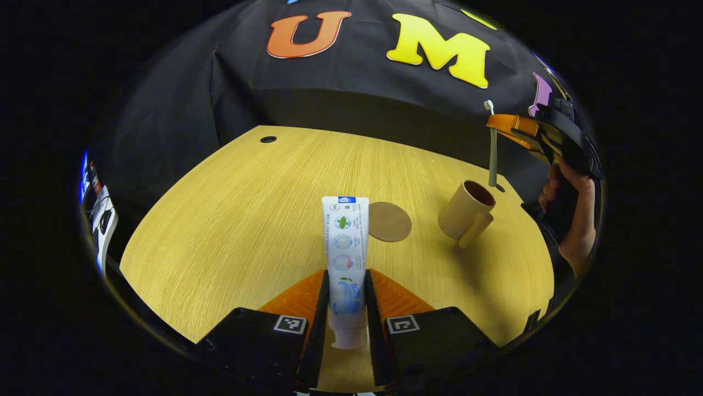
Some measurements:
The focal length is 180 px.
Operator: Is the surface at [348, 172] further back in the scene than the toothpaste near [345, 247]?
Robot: Yes.
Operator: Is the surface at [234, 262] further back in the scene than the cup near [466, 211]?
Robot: No.
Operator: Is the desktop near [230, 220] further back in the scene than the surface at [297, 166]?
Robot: No.
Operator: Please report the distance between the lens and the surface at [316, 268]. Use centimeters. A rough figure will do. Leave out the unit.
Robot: 23
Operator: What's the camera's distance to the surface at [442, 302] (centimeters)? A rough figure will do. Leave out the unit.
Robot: 20
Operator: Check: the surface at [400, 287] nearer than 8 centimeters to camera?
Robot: No.
